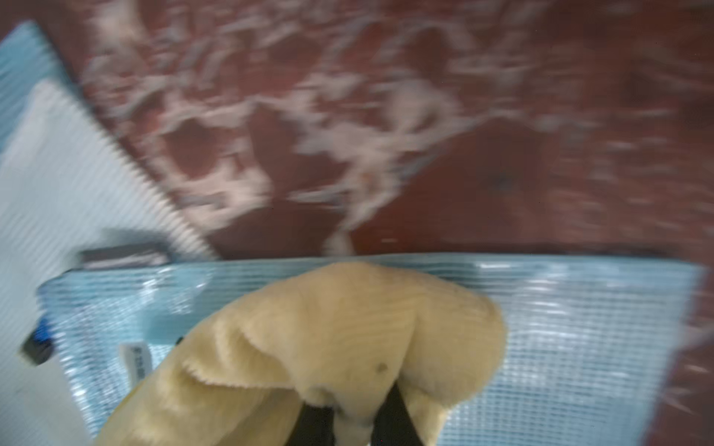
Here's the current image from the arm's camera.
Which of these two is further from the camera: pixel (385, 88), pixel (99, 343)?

pixel (99, 343)

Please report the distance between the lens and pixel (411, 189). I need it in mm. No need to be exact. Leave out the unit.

89

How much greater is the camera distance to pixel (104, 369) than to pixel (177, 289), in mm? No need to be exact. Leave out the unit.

22

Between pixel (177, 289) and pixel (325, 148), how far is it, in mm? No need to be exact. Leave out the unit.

84

